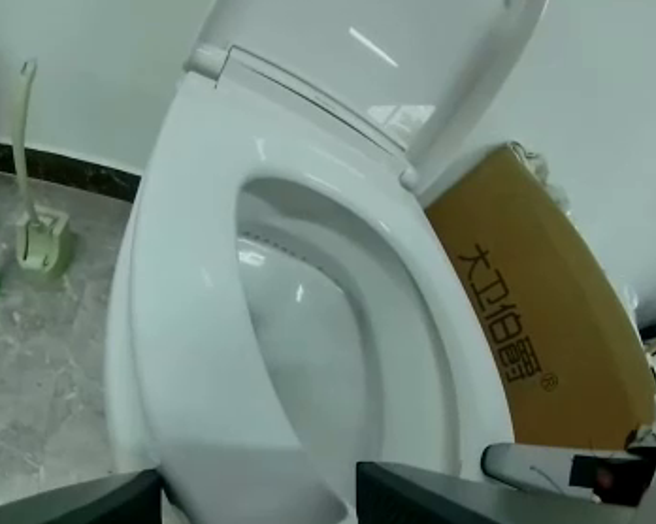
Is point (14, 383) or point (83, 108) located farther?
point (83, 108)

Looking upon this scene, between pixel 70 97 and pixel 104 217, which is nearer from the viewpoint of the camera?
pixel 70 97

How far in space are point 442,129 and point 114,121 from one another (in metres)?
0.643

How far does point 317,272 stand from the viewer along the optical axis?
43.0 centimetres

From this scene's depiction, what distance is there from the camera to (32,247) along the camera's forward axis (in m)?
0.372

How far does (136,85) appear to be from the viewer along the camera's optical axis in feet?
1.592

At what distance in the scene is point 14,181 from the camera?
0.475m

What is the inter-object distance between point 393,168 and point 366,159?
5.1cm

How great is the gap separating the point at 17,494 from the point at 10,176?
0.774 m

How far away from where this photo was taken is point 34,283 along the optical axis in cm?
38.6

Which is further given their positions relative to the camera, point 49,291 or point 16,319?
point 49,291

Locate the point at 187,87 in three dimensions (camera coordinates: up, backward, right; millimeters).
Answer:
(181, -253, -126)

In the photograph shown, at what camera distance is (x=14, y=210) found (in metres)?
0.438

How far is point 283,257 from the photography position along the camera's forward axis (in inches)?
16.41

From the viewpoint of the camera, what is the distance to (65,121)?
1.539 feet

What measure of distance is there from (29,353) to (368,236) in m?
0.595

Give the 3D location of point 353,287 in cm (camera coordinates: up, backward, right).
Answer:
(-3.5, -40.9, 3.6)
